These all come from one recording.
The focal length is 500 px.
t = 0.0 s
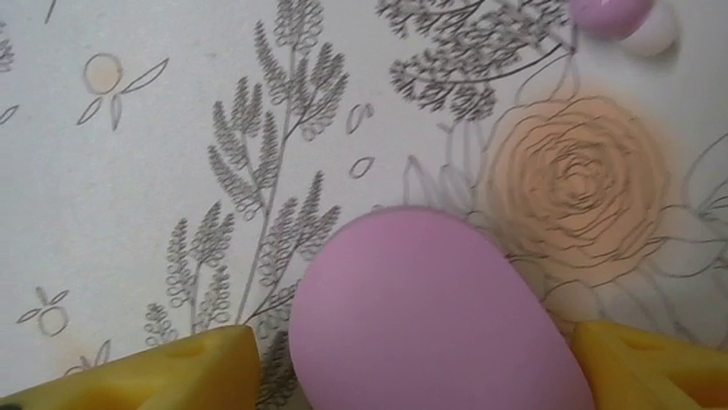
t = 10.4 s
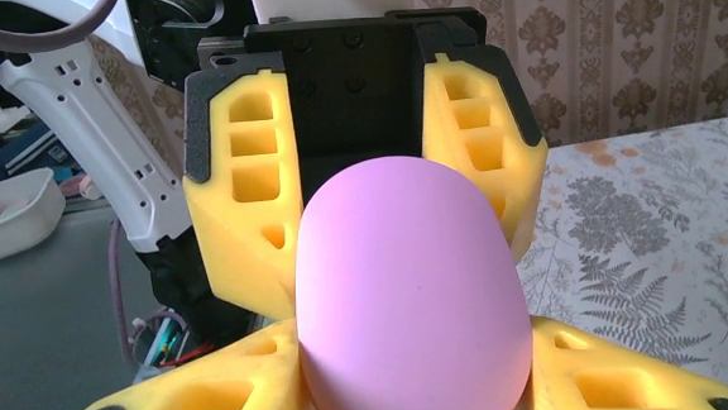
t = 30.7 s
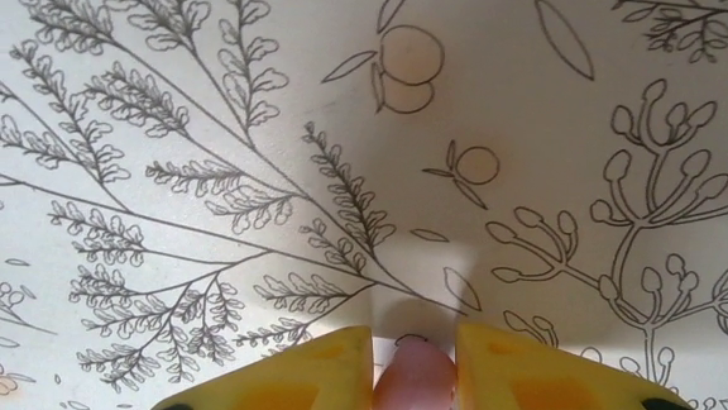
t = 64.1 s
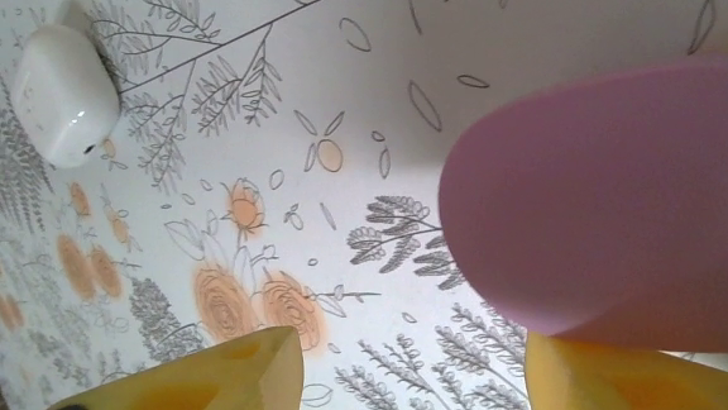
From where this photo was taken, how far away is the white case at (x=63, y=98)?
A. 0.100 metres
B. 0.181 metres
B
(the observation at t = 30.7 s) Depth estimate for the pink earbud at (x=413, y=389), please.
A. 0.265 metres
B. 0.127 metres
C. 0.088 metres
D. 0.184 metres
C
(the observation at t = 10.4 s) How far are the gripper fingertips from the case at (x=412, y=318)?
0.016 metres
